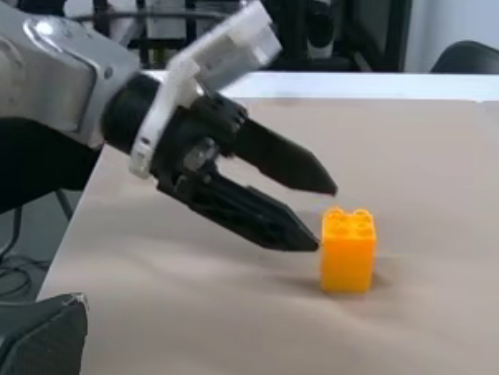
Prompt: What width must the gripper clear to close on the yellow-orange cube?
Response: 1 inch

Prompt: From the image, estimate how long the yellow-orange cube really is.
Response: 2 inches

